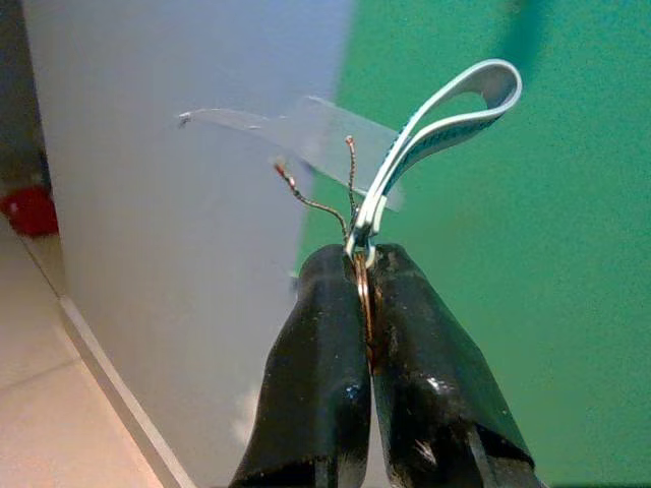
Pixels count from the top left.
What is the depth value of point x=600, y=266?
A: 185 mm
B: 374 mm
A: 185 mm
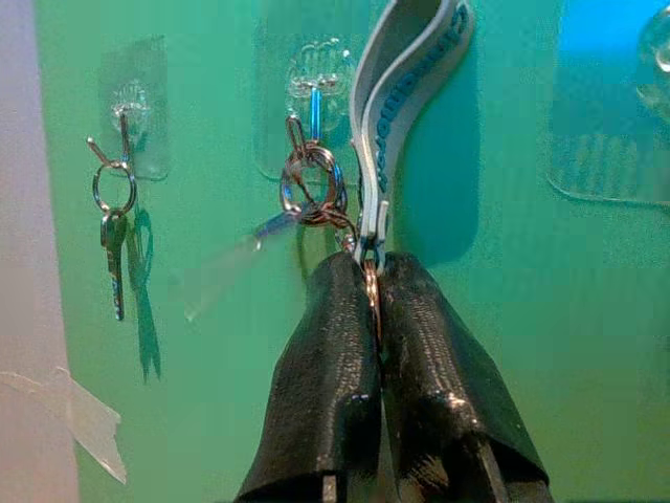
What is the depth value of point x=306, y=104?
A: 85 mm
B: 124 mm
B: 124 mm
